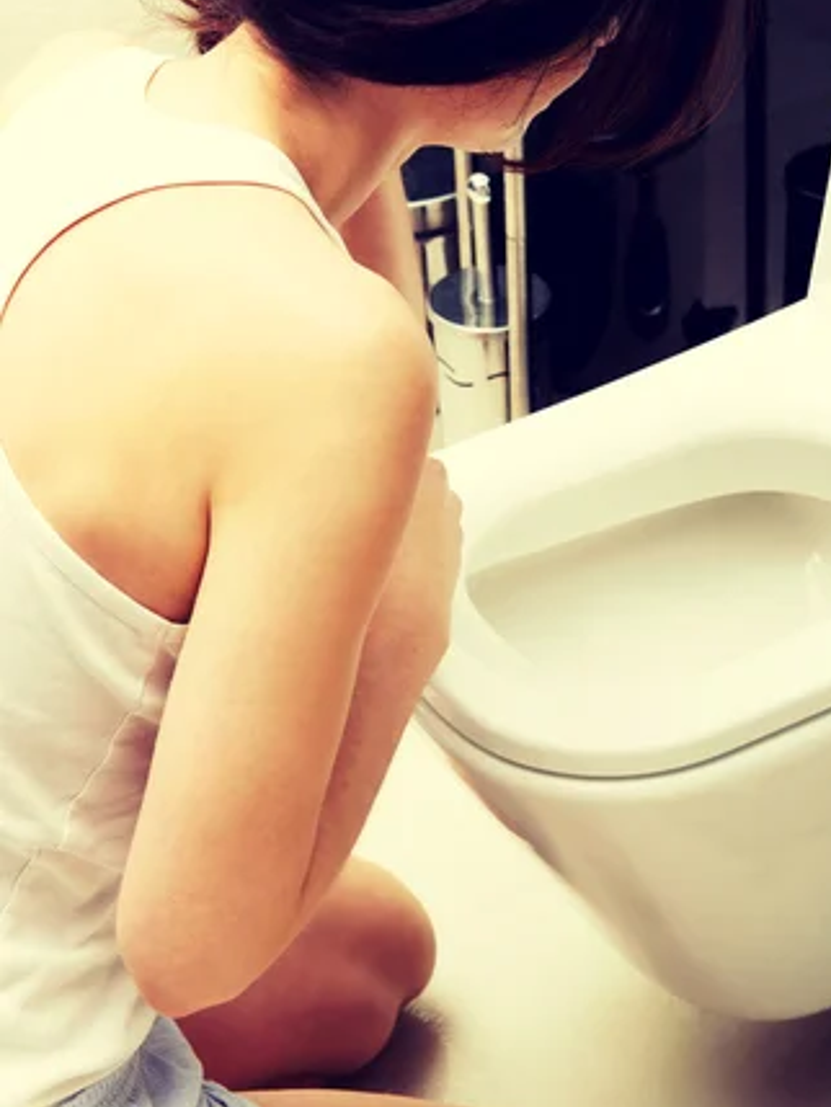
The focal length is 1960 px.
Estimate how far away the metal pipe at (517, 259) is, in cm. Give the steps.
Edges: (512, 145), (519, 418)
Actual size: about 23.2 cm
Size in pixels = sqrt((519 - 512)^2 + (418 - 145)^2) = 273 px
Depth = focal length * actual size / size in pixels = 1960 * 23.2 / 273 = 166.6 cm
